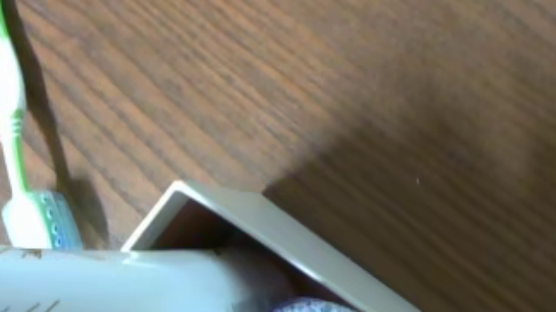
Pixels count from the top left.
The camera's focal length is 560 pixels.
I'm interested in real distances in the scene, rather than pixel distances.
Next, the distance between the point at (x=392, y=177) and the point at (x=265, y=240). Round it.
10cm

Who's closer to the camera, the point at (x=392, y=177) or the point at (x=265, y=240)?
the point at (x=265, y=240)

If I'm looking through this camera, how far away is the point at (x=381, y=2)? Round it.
25cm

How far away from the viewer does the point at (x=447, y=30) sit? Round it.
24cm

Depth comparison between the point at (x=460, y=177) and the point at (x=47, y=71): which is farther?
the point at (x=47, y=71)

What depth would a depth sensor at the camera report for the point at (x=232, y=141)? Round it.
26cm

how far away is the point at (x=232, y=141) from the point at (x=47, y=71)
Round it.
10cm

